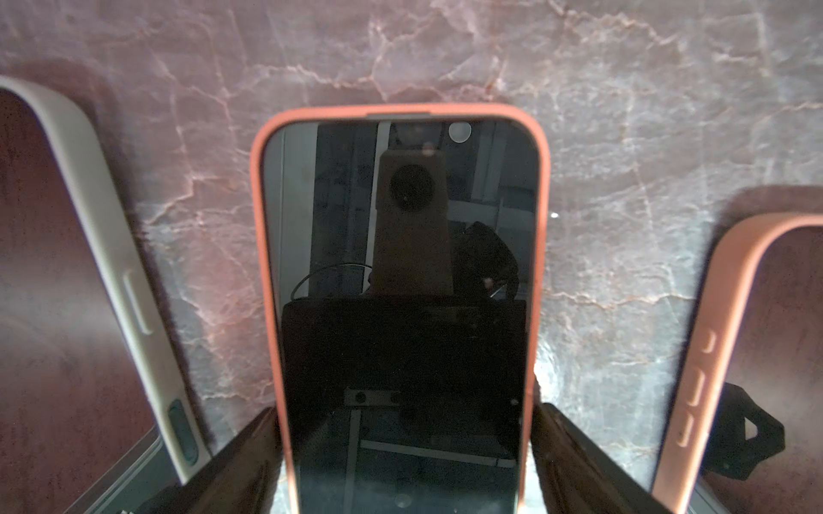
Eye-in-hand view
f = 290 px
From the fingertips, the distance to the coral phone at (400, 266) comes to 5 cm.
